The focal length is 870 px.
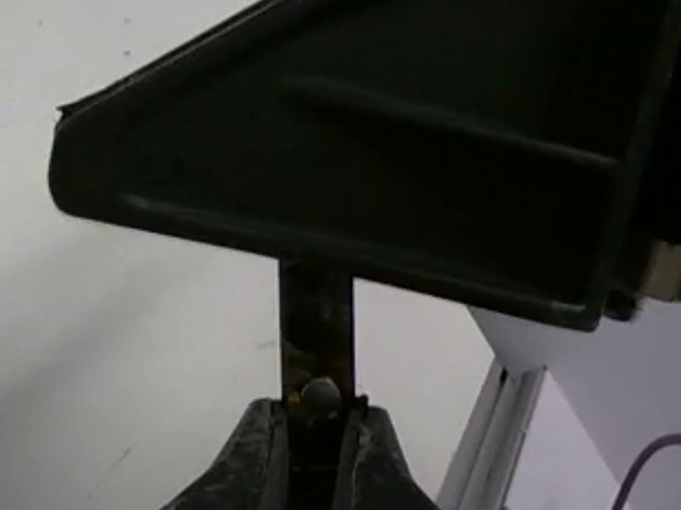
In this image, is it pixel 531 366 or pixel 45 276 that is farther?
pixel 531 366

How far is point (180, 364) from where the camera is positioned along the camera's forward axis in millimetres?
379

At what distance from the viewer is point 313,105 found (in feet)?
0.407

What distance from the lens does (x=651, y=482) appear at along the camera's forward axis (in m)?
0.732

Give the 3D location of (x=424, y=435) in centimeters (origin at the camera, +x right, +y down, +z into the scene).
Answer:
(5.1, 11.0, 52.2)

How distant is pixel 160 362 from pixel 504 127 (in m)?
0.270

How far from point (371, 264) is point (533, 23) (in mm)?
41

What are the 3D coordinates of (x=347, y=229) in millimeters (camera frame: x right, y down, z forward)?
(1, -3, 127)

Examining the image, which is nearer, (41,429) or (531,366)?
(41,429)

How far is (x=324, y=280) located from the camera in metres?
0.137

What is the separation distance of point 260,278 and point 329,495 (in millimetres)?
323

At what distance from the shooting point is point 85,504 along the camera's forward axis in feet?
1.007

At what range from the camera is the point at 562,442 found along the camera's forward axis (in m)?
0.684

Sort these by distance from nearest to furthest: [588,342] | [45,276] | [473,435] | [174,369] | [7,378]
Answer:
[7,378] < [45,276] < [174,369] < [473,435] < [588,342]

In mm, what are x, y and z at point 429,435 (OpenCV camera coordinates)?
(54, 111, 525)

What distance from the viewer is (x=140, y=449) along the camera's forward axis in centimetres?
33.8

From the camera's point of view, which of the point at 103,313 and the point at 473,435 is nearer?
the point at 103,313

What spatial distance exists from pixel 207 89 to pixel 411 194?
0.105 feet

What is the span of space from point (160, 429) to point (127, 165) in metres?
0.250

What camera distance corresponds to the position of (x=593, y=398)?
72.0 cm

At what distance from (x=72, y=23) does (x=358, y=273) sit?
33.6 centimetres

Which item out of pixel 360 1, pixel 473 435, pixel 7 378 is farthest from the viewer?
pixel 473 435

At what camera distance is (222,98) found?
12.2cm
